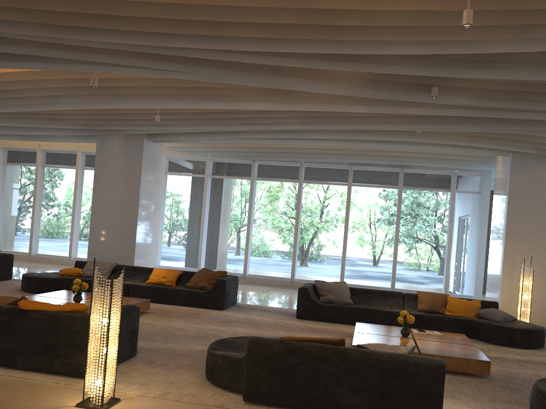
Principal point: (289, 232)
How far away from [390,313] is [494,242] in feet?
13.8

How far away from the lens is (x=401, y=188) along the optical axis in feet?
41.8

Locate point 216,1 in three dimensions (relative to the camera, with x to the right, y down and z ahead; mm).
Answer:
(-734, -2310, 4745)

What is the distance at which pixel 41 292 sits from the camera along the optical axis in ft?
28.8

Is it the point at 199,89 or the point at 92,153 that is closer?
the point at 199,89

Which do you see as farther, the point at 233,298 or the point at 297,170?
the point at 297,170

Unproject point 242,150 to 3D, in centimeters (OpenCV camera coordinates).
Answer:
(-129, -223, 1296)

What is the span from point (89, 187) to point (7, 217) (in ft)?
9.79

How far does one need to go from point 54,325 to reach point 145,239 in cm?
765

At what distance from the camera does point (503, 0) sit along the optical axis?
4.39 m

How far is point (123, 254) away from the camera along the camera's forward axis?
11.5 m

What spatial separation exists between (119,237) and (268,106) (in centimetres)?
579

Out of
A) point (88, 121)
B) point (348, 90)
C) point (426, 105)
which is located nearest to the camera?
point (348, 90)

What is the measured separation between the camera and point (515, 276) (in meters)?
9.93

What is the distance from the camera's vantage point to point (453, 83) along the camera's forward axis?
6341mm

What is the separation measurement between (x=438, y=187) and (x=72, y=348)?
10615 millimetres

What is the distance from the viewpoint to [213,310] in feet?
28.0

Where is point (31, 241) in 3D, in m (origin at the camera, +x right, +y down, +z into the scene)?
(-7.98, 0.30, 14.62)

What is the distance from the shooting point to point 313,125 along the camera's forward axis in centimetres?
873

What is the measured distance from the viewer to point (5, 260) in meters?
10.1

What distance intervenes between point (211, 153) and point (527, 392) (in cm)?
1051

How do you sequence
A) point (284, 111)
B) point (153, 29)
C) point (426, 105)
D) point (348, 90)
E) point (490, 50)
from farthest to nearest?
point (284, 111) → point (426, 105) → point (348, 90) → point (153, 29) → point (490, 50)

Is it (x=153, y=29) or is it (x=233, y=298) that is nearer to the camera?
(x=153, y=29)
